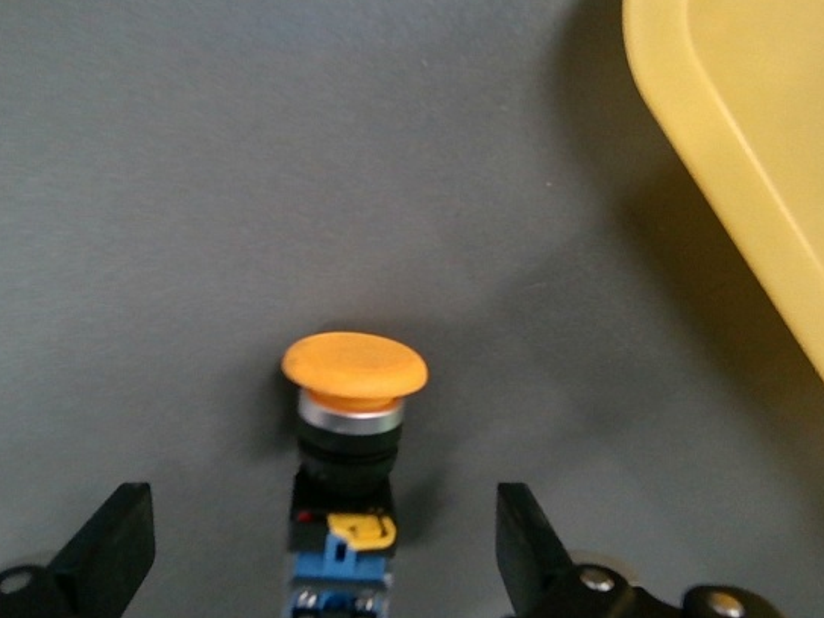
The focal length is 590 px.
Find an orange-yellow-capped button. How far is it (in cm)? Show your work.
Location: (352, 371)
Edge pixels: (284, 372), (427, 372)
Span in the image = 427 - 284 = 143 px
Actual span ≈ 3.9 cm
Distance = focal length * actual span / span in the image = 590 * 3.9 / 143 = 16.1 cm
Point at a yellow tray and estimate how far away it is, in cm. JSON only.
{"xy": [727, 6], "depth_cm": 15.8}
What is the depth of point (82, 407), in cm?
18.3
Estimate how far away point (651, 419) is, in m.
0.189
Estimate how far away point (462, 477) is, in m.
0.193
